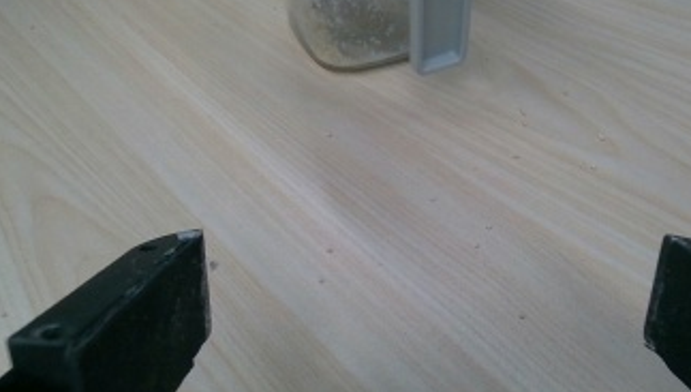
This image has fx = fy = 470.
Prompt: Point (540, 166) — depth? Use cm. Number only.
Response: 17.4

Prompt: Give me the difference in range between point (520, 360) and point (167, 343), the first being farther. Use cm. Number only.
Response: 5.2

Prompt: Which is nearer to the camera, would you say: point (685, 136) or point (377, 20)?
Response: point (685, 136)

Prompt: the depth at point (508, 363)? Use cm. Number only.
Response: 12.9

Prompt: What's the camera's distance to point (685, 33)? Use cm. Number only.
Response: 21.9

